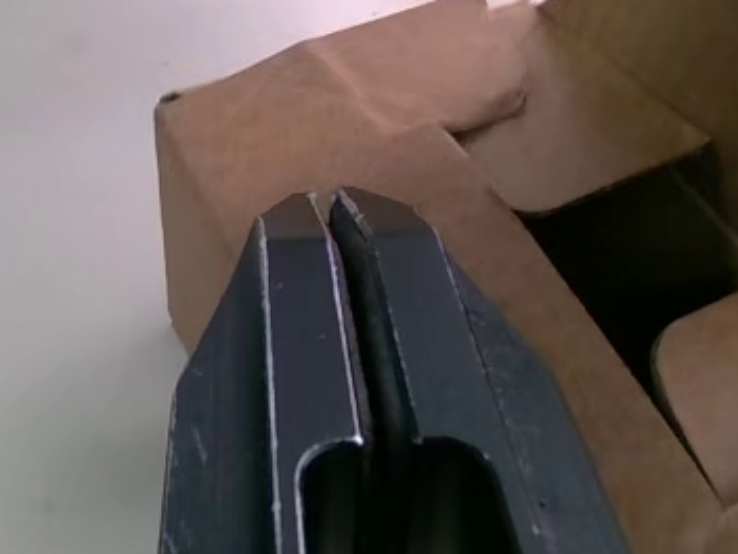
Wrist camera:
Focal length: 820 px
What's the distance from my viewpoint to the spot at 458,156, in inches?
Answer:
approximately 4.6in
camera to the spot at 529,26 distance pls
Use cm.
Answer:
approximately 13.6cm
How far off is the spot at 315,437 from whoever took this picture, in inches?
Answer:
approximately 2.4in
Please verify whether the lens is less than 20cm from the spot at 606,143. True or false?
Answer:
true
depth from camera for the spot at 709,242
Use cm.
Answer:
approximately 12.7cm
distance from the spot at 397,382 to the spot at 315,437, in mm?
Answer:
approximately 9mm
